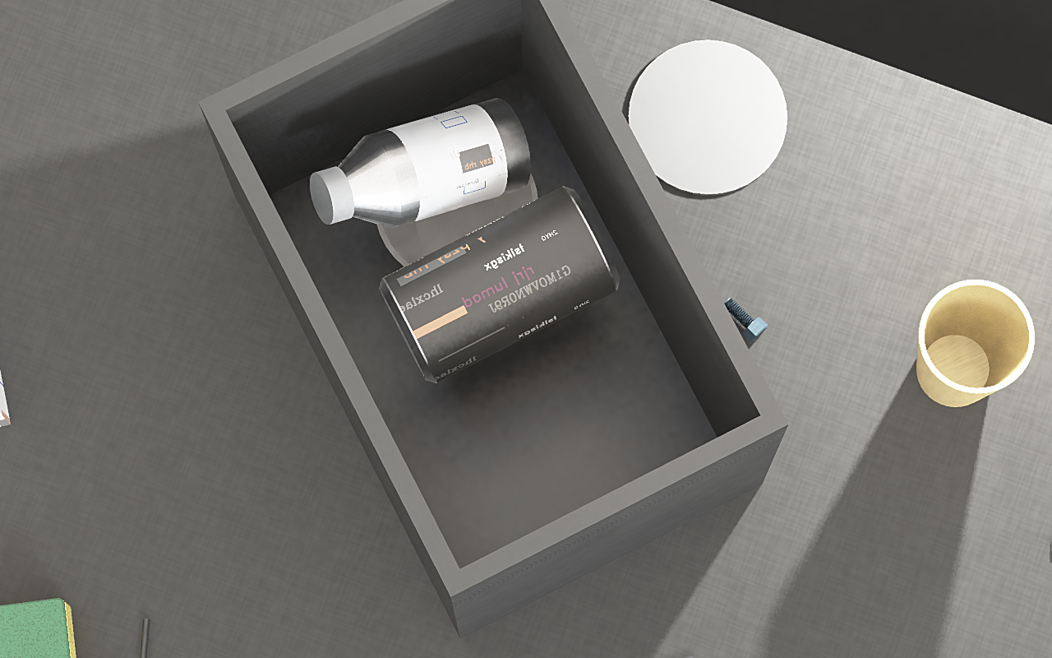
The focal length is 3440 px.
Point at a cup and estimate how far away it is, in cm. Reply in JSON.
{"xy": [972, 342], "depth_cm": 204.4}
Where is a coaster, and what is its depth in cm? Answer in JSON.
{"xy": [708, 117], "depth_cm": 207.1}
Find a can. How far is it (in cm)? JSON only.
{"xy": [500, 284], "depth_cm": 189.6}
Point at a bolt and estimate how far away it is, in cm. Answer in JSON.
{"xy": [746, 320], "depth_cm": 204.2}
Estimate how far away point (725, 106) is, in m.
2.072
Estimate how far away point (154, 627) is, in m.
2.018
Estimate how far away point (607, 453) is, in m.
2.034
